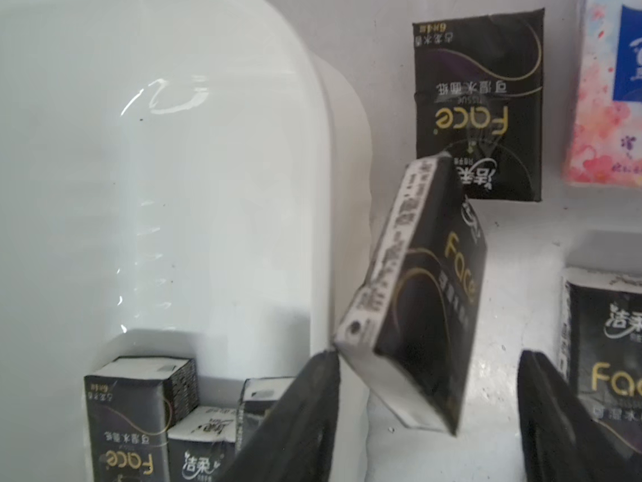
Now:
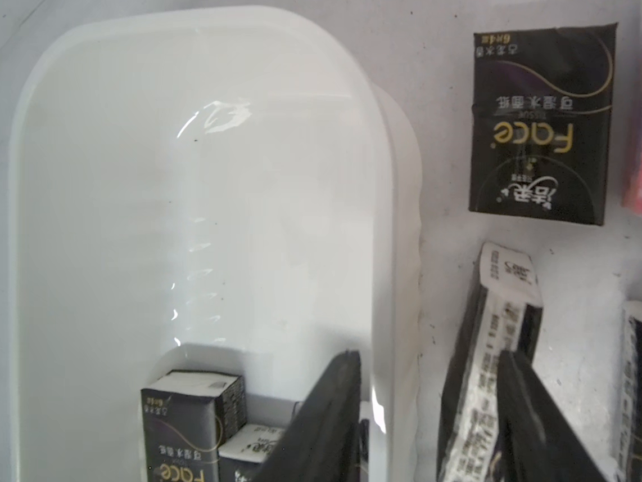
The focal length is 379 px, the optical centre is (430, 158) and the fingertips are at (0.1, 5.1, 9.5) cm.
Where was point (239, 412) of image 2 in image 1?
[190, 395]
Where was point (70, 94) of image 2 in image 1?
out of view
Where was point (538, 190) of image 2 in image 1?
[479, 171]
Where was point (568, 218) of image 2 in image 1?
[508, 196]
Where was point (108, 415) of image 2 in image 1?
[48, 406]
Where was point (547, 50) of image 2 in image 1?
[480, 38]
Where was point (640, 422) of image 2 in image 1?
[573, 378]
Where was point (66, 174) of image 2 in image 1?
out of view
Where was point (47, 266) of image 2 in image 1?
out of view
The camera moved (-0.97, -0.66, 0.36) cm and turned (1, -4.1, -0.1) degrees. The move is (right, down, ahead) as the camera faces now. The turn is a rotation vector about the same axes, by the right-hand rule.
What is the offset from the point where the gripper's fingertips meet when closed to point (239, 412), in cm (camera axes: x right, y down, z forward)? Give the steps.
Match in image 1: (190, 395)
Lens distortion: small
With the camera's turn undone = (190, 395) rotated by (-1, 4.1, 0.1) degrees = (224, 394)
Parallax in y = 394 - 412 = -18 px
Pixels from centre = 394 - 158 = 236 px
Depth = (focal length × move down - pixels from centre × move ahead) / parallax = (379 × (-0.66) - 236 × 0.36) / (-18) = (-250.14 - 84.96) / (-18) = -335.1 / (-18) = 18.6 cm
Right of the camera ≈ -9.4 cm
Down from the camera ≈ 11.7 cm
From the fingertips = (right, down, depth) - fingertips = (-9.4, 11.7, 18.6) - (0.1, 5.1, 9.5) = (-9.5, 6.6, 9.1) cm
Between the fingers? no
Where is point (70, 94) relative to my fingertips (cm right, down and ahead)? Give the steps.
Match in image 1: out of view, so can't triangulate
Depth by eye ≈ 14.9 cm
Right of the camera = (x - centre x) × depth / focal length = (70 - 430) × 14.9 / 379 = -14.2 cm
Down from the camera = (y - centre y) × depth / focal length = (94 - 158) × 14.9 / 379 = -2.5 cm
From the fingertips = (right, down, depth) - fingertips = (-14.2, -2.5, 14.9) - (0.1, 5.1, 9.5) = (-14.3, -7.6, 5.4) cm
Between the fingers? no
